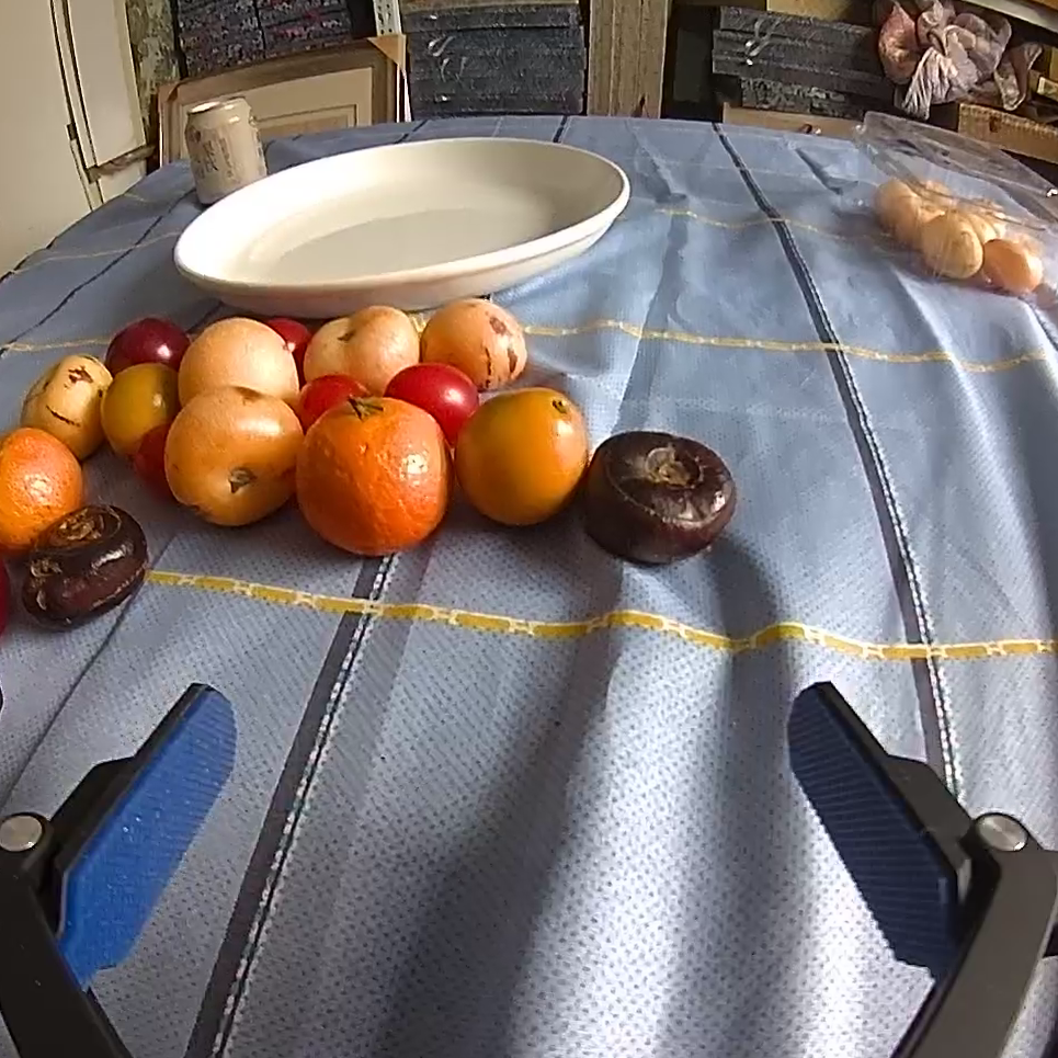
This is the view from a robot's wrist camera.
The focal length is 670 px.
The estimated width of the orange is 43 mm.
Taking depth into account, the orange at (370, 473) and the empty white oval plate at (398, 220) are 288 mm apart.
The camera sees the empty white oval plate at a depth of 402 mm.
